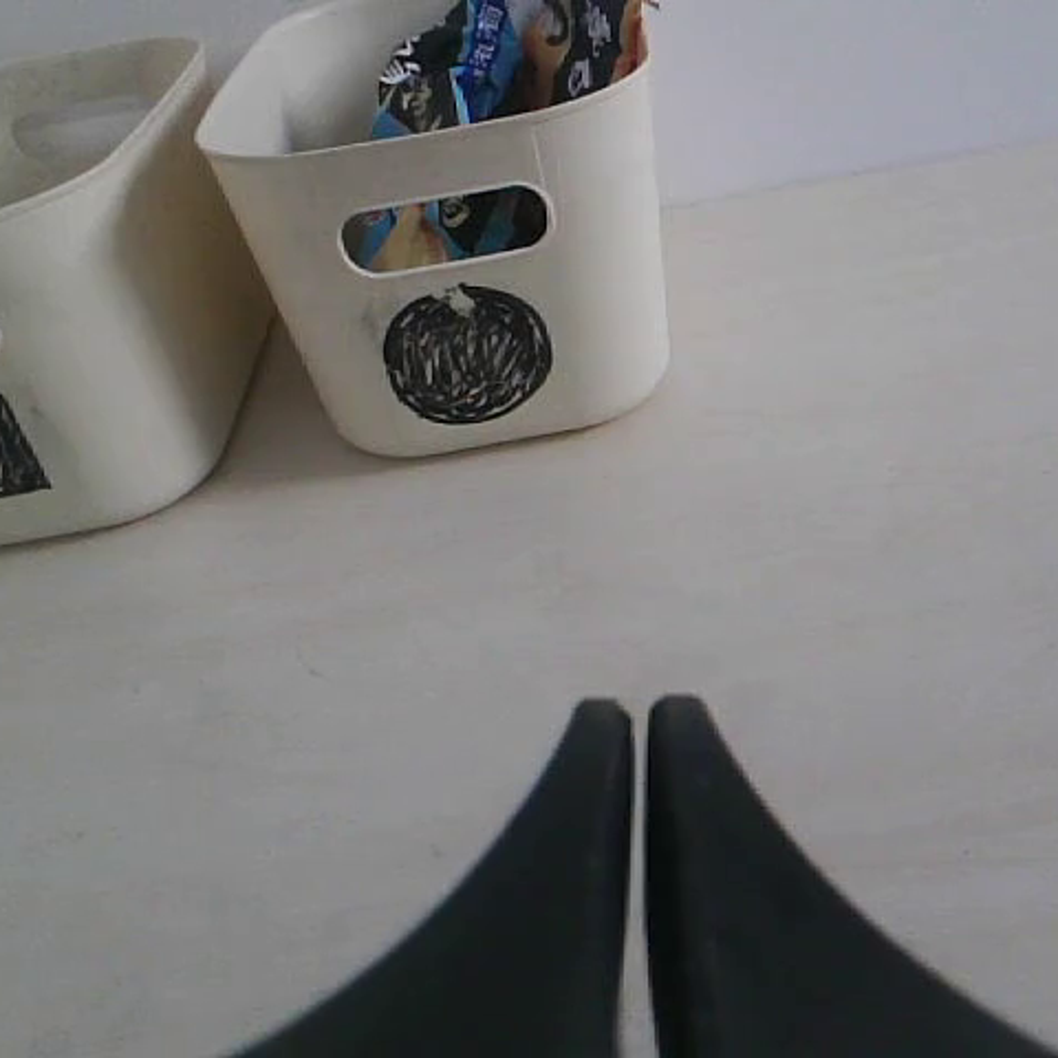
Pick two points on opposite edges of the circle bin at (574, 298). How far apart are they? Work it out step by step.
True span ≈ 16.0 cm
Edges: (247, 239), (658, 204)
Span in the image = √((658 - 247)² + (239 - 204)²) = 412 px
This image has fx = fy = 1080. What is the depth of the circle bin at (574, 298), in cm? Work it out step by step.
Depth = focal length · true span / span in the image = 1080 · 16.0 / 412 = 41.9 cm
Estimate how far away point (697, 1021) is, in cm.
6.4
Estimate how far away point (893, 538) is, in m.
0.398
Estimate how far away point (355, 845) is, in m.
0.324
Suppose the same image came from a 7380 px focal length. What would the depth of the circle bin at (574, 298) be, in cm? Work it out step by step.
Depth = focal length · true span / span in the image = 7380 · 16.0 / 412 = 286.6 cm
